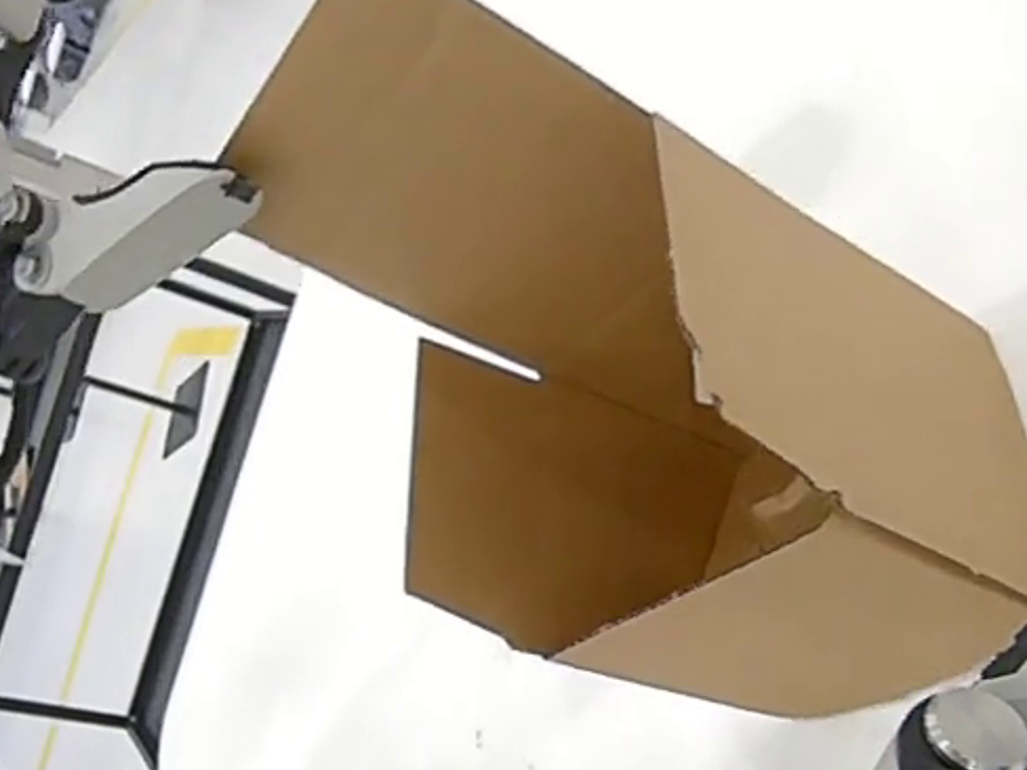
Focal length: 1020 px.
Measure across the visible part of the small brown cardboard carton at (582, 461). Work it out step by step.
Actual span ≈ 12.2 cm
Edges: (481, 623), (758, 185)
Apparent span = √((758 − 481)² + (623 − 185)²) = 518 px
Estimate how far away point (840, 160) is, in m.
0.311
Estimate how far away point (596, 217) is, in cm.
22.2
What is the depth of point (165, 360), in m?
3.096
